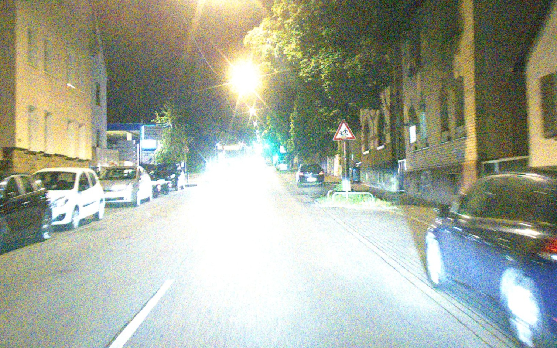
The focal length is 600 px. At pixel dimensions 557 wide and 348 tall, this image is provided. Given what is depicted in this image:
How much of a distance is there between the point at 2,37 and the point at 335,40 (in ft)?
38.3

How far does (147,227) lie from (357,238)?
570 cm

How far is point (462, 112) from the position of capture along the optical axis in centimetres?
1878

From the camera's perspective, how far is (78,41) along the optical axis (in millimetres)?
27969

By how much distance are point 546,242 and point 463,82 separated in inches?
588

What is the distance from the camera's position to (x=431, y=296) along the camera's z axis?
23.0ft

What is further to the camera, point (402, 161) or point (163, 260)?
point (402, 161)

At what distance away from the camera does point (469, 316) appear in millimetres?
6094

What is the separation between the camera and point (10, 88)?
20948 millimetres

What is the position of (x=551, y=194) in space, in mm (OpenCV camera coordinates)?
(2232, 158, 4863)

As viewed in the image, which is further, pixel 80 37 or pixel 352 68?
pixel 80 37

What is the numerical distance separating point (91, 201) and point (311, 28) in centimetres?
894

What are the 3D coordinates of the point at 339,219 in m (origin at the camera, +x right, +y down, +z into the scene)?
(1.69, 1.19, 16.39)

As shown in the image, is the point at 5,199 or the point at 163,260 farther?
the point at 5,199

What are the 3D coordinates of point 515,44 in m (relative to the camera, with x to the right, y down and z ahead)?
(6.55, -3.40, 16.38)

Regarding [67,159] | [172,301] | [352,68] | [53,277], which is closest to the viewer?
[172,301]

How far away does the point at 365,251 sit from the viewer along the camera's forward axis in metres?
10.6

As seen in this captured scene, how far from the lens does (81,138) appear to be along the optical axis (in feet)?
95.1

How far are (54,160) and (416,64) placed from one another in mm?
15270

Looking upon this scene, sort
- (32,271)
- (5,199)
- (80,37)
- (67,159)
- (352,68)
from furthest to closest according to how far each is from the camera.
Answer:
1. (80,37)
2. (67,159)
3. (352,68)
4. (5,199)
5. (32,271)

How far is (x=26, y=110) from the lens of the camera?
2175 centimetres

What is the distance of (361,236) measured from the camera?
12.7m

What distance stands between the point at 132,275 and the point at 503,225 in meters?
5.38
